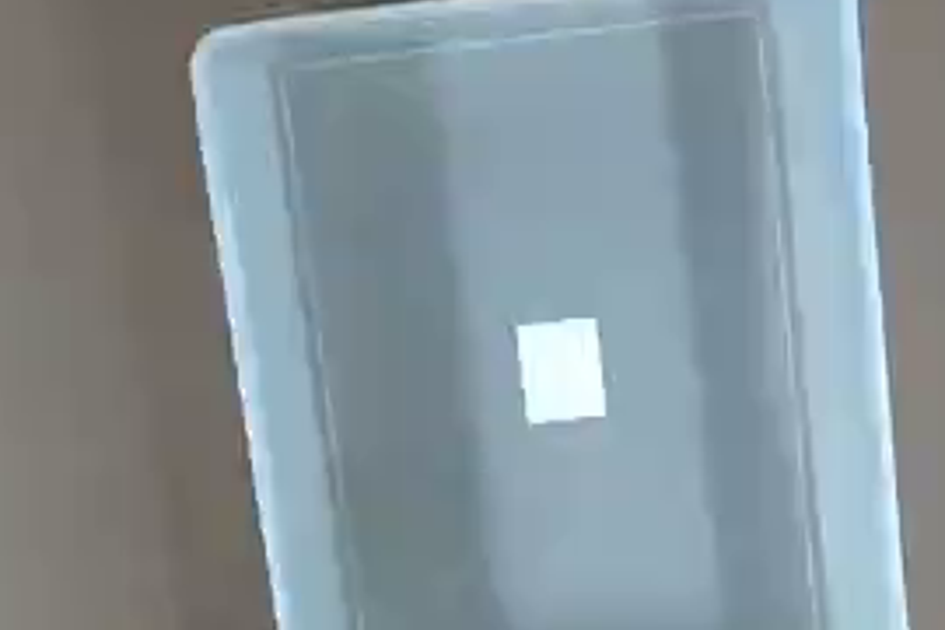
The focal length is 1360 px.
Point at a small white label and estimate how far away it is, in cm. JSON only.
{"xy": [565, 386], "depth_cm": 60.2}
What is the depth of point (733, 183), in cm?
58.9
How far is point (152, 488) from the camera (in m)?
0.611
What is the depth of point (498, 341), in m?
0.600
